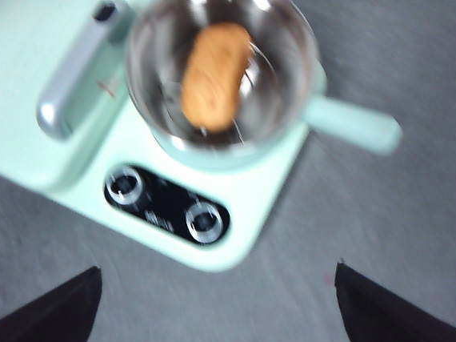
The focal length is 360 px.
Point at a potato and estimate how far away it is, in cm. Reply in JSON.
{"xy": [212, 74], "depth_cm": 28.7}
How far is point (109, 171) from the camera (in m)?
0.362
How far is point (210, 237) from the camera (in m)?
0.343
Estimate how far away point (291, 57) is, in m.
0.289
